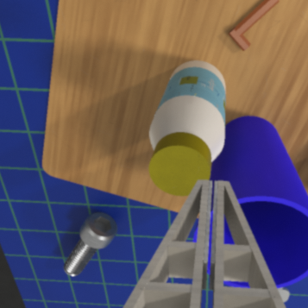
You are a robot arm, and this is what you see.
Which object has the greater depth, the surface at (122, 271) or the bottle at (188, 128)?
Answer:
surface at (122, 271)
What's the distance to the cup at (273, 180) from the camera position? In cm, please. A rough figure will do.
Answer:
18
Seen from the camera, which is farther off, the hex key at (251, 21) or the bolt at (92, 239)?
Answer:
bolt
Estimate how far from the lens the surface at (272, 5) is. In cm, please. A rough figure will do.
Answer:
21
